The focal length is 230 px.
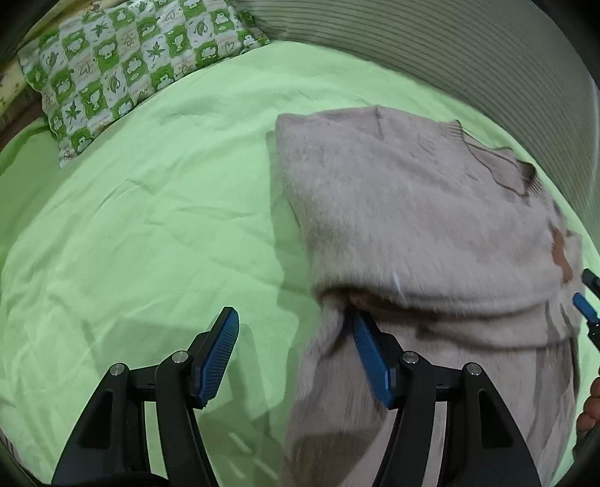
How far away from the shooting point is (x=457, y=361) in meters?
0.11

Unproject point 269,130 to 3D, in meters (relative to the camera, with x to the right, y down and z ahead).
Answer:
(-0.024, -0.105, 0.186)

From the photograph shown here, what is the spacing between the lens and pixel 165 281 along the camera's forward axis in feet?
0.39

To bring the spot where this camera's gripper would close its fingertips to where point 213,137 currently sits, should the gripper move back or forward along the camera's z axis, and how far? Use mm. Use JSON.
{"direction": "forward", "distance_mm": 42}

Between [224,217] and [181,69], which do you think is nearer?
[224,217]

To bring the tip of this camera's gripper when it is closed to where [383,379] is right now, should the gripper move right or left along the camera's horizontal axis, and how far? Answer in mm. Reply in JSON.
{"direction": "right", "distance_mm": 30}

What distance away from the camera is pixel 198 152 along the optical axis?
0.16m

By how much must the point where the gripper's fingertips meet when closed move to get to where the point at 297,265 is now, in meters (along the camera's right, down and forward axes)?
(0.001, -0.024, 0.009)

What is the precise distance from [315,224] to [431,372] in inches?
3.52

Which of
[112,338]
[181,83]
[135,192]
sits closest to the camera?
[112,338]

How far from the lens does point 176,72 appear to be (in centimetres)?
20.9

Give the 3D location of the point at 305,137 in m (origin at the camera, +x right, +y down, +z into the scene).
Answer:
(0.006, -0.083, 0.158)

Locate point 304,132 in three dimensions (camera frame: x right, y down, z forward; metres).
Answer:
(0.006, -0.089, 0.162)

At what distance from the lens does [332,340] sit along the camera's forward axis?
107mm

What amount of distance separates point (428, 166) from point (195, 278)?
0.634ft

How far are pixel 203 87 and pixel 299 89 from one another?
111mm

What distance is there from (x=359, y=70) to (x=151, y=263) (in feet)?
1.14

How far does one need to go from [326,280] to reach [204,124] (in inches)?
6.97

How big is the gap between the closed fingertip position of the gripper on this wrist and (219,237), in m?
0.06

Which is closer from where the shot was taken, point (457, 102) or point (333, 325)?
point (333, 325)

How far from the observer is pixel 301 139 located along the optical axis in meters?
0.16

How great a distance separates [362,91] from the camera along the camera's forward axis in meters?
0.23

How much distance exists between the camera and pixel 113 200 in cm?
14.7

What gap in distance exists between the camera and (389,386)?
62 millimetres

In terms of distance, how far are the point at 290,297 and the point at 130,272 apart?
104mm

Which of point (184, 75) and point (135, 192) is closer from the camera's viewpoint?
point (135, 192)

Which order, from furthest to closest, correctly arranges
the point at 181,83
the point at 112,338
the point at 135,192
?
the point at 181,83, the point at 135,192, the point at 112,338
